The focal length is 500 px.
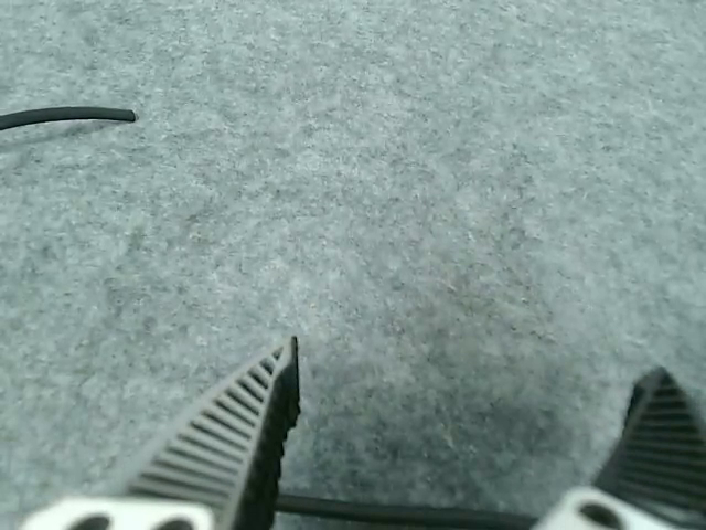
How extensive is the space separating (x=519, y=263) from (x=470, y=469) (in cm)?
8.6

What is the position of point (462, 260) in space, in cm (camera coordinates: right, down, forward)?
(4.6, -0.3, 20.2)

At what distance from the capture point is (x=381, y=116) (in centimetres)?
23.5

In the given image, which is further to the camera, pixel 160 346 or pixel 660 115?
pixel 660 115

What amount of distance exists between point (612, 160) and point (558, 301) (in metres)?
0.092

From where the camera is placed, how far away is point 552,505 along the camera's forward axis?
0.530ft

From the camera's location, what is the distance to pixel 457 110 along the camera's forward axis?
0.245m

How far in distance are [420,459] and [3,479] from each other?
0.125m

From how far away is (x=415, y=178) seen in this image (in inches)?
8.64

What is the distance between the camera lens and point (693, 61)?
30.0 centimetres

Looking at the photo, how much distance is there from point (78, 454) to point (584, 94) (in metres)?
0.280

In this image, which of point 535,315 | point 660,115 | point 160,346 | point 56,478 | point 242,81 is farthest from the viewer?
point 660,115

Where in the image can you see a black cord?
(397,512)

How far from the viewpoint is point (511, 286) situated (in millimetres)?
199

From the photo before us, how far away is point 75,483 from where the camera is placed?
14.5 centimetres

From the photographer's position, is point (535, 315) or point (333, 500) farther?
point (535, 315)

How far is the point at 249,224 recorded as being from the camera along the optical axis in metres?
0.195

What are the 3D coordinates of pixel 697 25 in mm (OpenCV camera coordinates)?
(226, -157, 320)
